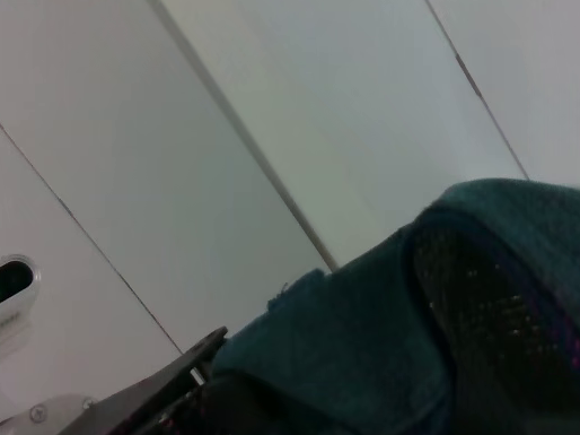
Question: Which of these is closer to the viewer: pixel 481,123 or pixel 126,69? Reply in plain English.
Answer: Between pixel 481,123 and pixel 126,69, the lens is nearest to pixel 481,123.

Question: Depth ordering question: pixel 239,9 in front of pixel 169,18 relative to the camera? (yes/no)
Answer: Yes

Question: Using depth, how far is pixel 187,141 from pixel 288,34? Reply in plain English.
Answer: The 3D distance between pixel 187,141 and pixel 288,34 comes to 46.4 cm.

Question: Which sits further from the lens, pixel 288,34 or pixel 42,19? Reply in plain English.
Answer: Ranking pixel 42,19 and pixel 288,34 by depth, the farther comes out as pixel 42,19.

Question: is pixel 187,141 closer than 200 cm to the camera
(yes/no)
Answer: Yes

Question: Estimate, in the real 3D scene, the distance from pixel 169,18 to pixel 239,9. Reply in plain English.
Answer: The segment joining pixel 169,18 and pixel 239,9 has a length of 33.0 cm.

